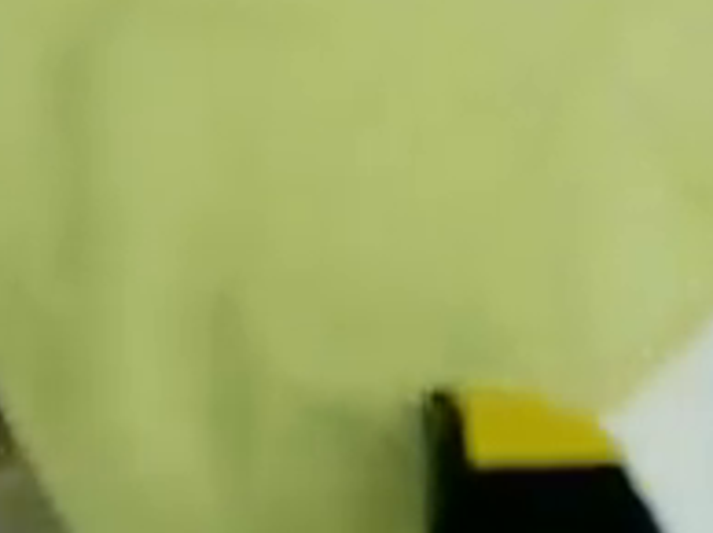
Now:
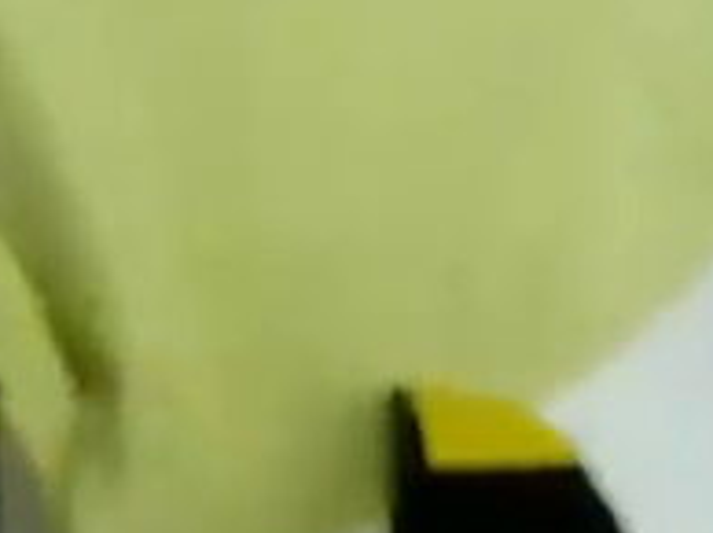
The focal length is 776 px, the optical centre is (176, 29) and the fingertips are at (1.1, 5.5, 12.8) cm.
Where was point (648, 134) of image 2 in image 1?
[658, 180]
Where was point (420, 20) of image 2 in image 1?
[435, 70]
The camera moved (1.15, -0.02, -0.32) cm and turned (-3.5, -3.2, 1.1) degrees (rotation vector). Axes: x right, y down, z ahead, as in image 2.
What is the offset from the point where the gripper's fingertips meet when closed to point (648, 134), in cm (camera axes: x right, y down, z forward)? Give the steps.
In image 1: (658, 180)
Lens distortion: too large to triangulate
Estimated depth ≈ 13.6 cm
Right of the camera ≈ 9.6 cm
Down from the camera ≈ 2.1 cm
Offset = (right, down, depth) − fingertips = (9.6, 2.1, 13.6) − (1.1, 5.5, 12.8) = (8.5, -3.4, 0.8) cm
Would the fingertips close on that exact spot? no
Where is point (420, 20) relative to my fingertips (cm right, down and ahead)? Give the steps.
In image 1: (435, 70)
Lens distortion: small
Without the rotation = (435, 70) rotated by (3.5, 3.2, -1.1) degrees = (484, 17)
Parallax in x = 484 − 420 = 64 px
Pixels from centre = 484 − 176 = 308 px
Depth = (focal length × move right − pixels from centre × move ahead) / parallax = (776 × 1.15 − 308 × (-0.32)) / 64 = (892.4 − (-98.56)) / 64 = 990.96 / 64 = 15.5 cm
Right of the camera ≈ 5.1 cm
Down from the camera ≈ -0.2 cm
Offset = (right, down, depth) − fingertips = (5.1, -0.2, 15.5) − (1.1, 5.5, 12.8) = (4.0, -5.7, 2.7) cm
Would the fingertips close on that exact spot? no
